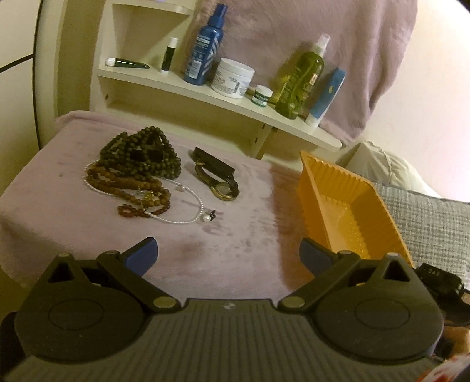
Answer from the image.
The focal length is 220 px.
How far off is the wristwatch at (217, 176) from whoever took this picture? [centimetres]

34.2

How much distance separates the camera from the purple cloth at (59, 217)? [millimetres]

187

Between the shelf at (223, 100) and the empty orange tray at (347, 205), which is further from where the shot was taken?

empty orange tray

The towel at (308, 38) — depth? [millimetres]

315

